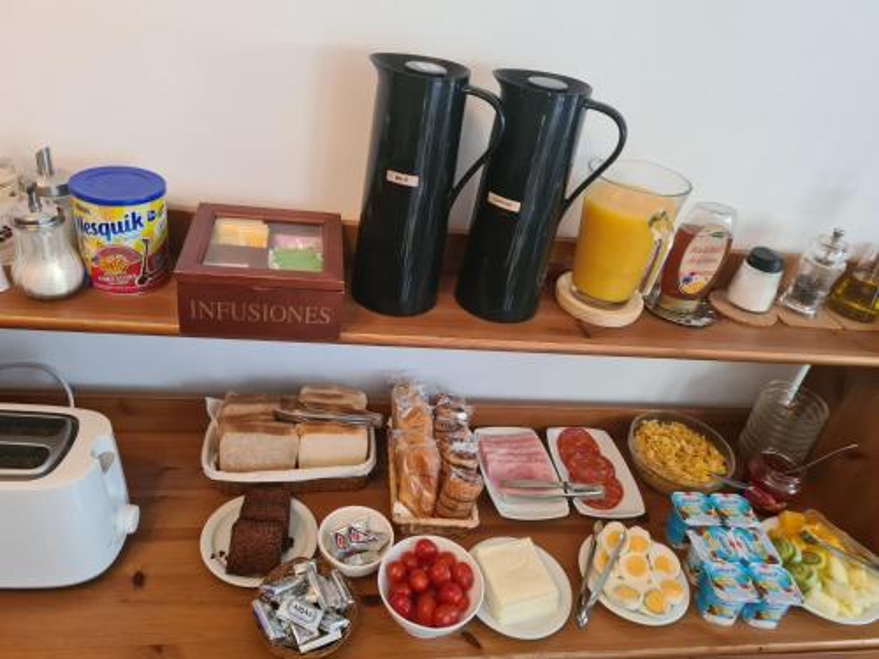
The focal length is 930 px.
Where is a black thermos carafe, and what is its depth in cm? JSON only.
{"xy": [412, 180], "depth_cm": 103.1}
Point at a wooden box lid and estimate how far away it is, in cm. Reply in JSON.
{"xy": [259, 253], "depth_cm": 106.2}
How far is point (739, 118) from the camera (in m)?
1.194
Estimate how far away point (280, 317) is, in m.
1.039
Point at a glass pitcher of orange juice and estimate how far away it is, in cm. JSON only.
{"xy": [626, 231], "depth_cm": 109.5}
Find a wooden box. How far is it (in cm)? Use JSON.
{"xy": [261, 275], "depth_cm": 101.8}
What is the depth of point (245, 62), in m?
1.081
